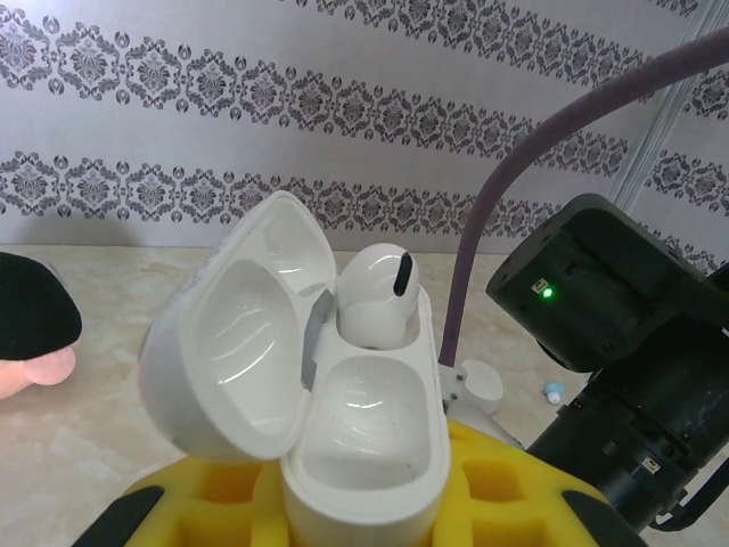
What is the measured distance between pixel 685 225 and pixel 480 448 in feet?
2.94

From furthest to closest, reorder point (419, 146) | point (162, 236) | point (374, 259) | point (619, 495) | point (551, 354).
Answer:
1. point (419, 146)
2. point (162, 236)
3. point (551, 354)
4. point (619, 495)
5. point (374, 259)

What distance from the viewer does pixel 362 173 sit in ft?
2.09

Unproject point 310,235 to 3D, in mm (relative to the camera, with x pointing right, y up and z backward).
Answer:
(-9, 9, -92)

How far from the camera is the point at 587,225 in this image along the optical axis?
0.20 meters

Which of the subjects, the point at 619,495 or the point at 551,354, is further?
the point at 551,354

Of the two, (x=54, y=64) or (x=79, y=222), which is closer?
(x=54, y=64)

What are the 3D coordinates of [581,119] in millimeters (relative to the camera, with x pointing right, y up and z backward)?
(55, 38, -108)

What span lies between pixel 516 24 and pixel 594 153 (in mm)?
300

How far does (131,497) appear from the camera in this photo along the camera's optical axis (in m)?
0.06

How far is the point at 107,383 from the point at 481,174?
0.60 metres

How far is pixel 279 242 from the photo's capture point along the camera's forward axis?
0.09 meters

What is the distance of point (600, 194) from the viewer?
33.76 inches

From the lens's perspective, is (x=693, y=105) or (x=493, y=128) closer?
(x=493, y=128)

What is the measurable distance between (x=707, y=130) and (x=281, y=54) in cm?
70.5

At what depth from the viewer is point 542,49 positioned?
0.65 m

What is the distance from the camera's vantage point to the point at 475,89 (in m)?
0.64

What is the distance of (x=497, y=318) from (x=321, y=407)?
1.860 ft

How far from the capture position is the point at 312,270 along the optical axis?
0.293ft

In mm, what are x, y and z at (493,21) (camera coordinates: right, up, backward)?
(185, 346, -601)

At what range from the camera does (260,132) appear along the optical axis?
0.55 m

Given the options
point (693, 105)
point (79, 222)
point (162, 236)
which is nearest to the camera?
point (79, 222)

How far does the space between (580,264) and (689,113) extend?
783mm
